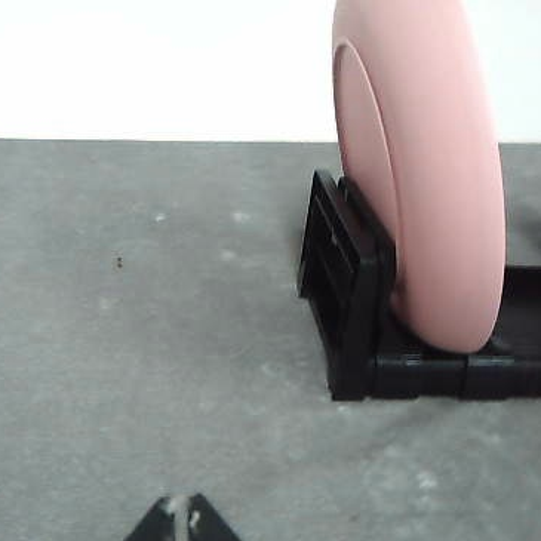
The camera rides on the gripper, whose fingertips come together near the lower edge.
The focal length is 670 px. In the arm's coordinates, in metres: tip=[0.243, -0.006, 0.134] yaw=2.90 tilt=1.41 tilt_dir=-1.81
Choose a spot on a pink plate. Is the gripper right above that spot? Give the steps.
Pink plate: pixel (426, 165)
Spot straight below the gripper: below the picture
Offset right in the picture ≈ 0.091 m
Offset up in the picture ≈ 0.167 m
Picture right, in the arm's axes = (cos(yaw), sin(yaw)) = (cos(2.90), sin(2.90)) = (-0.971, 0.239)
Picture up, in the arm's axes = (-sin(yaw), cos(yaw)) = (-0.239, -0.971)
Move = offset right × picture right + offset up × picture up = 0.091 × (-0.971, 0.239) + 0.167 × (-0.239, -0.971) = (-0.128, -0.140) m
Target = tip + move = (0.243, -0.006) + (-0.128, -0.140) = (0.115, -0.146) m
Distance to move = √((-0.128)² + (-0.140)²) = 0.190 m
Lined up (within 0.02 m)? 0.190 ≥ 0.02, so no
